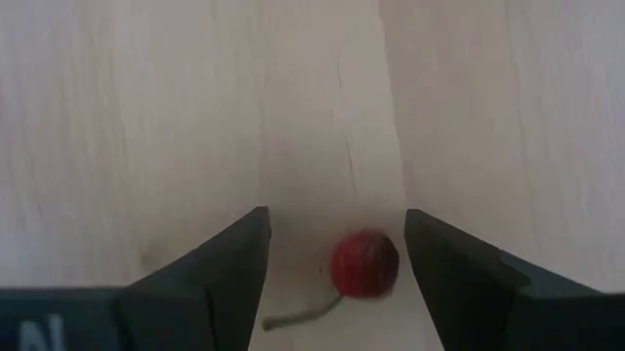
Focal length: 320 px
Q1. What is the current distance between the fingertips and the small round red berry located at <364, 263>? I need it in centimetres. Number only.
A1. 1.5

